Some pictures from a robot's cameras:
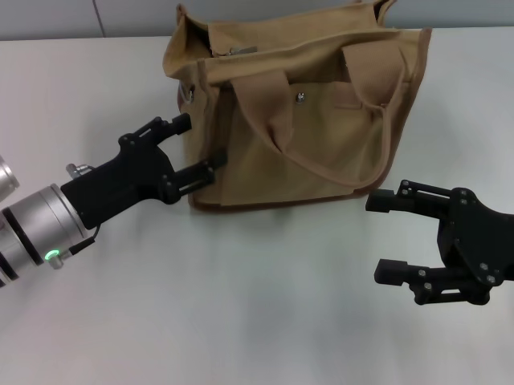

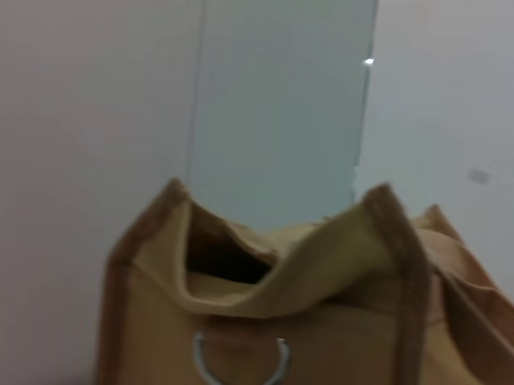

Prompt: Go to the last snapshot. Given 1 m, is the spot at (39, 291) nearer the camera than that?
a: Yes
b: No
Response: a

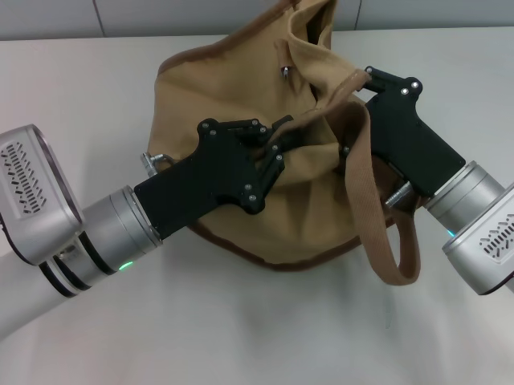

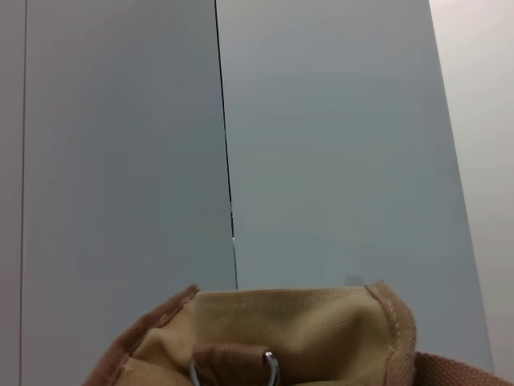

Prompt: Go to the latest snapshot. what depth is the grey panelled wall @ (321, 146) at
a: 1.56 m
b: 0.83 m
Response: b

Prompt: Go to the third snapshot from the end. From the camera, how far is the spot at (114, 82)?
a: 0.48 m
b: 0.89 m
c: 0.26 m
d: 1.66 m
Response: a

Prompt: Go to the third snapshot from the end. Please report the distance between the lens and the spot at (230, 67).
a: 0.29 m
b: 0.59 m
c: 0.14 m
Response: b

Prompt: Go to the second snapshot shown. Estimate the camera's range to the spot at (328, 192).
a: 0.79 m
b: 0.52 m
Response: a

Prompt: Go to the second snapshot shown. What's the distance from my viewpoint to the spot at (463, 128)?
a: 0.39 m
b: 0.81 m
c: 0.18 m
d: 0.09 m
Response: b

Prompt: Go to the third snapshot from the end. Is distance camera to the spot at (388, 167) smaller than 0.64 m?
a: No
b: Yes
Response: a

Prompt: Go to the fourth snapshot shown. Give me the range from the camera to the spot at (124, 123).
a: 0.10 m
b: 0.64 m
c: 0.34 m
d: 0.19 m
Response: b

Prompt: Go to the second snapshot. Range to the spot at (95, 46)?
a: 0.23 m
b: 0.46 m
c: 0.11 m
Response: b

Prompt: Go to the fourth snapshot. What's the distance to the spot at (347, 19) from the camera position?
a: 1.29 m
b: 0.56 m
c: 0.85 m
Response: c

